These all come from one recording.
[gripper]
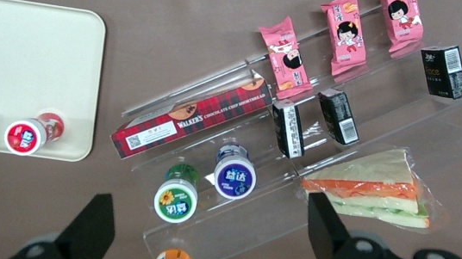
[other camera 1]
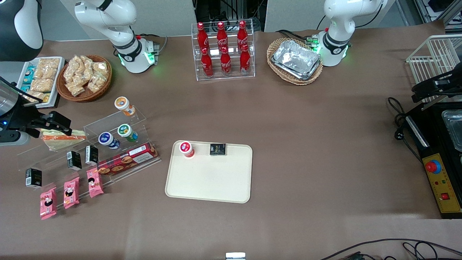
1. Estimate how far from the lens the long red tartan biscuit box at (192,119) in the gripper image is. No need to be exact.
19 in
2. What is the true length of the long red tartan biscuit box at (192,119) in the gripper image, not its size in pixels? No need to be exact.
9 in
